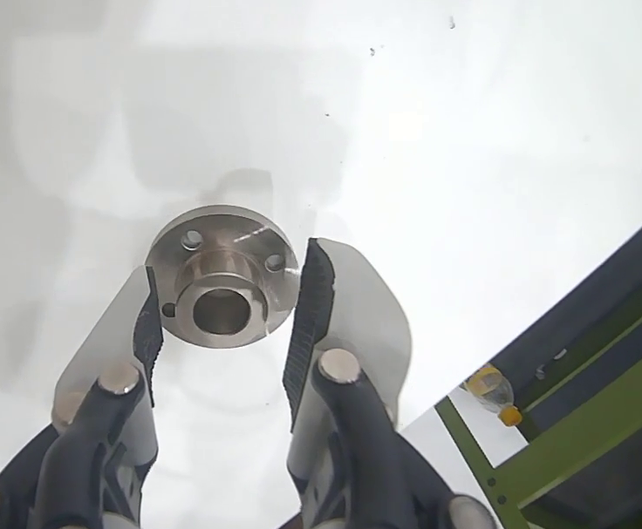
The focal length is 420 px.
Tell me which of the point at (x=143, y=426) and the point at (x=392, y=205) sits nearer to the lens.
the point at (x=143, y=426)

How far are the round metal flange at pixel (x=221, y=269) and the point at (x=267, y=338) from each other?
roughly 5.3 centimeters

The point at (x=590, y=111) vs the round metal flange at pixel (x=221, y=269): is the first one nearer the camera? True or false?
false

